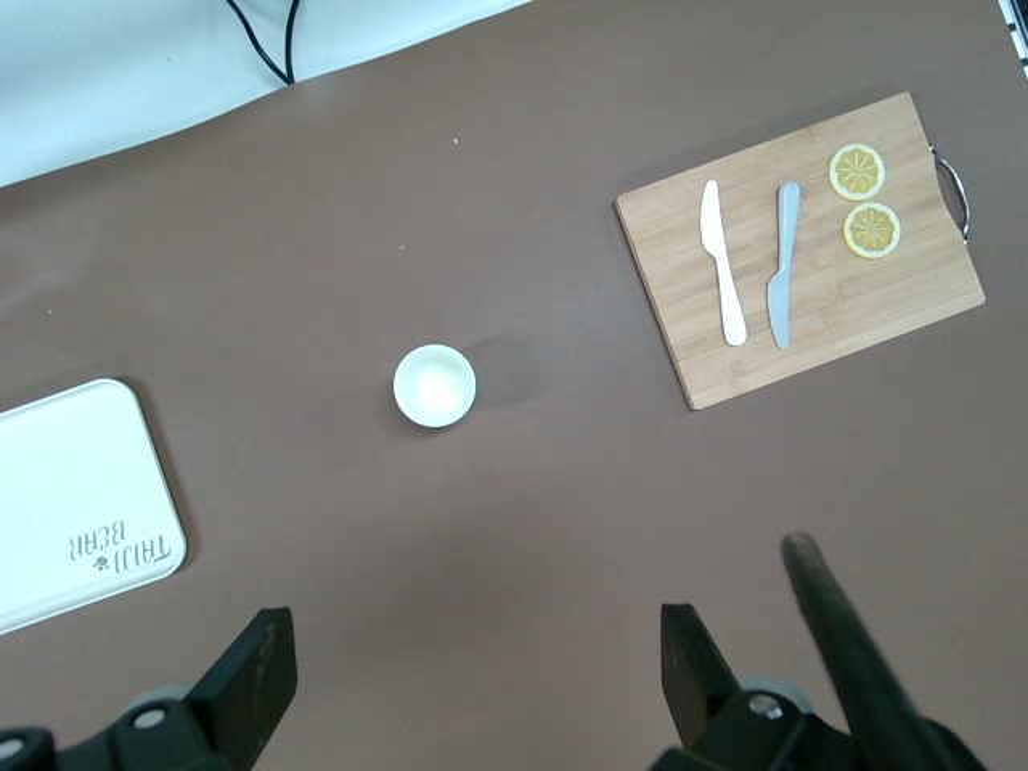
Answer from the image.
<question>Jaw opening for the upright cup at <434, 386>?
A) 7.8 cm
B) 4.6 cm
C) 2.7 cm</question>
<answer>A</answer>
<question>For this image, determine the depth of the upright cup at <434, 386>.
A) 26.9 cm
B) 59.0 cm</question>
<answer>B</answer>
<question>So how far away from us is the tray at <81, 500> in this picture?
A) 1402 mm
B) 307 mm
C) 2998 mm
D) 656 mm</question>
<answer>D</answer>
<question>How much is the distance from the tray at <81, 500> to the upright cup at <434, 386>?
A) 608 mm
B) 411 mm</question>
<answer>B</answer>
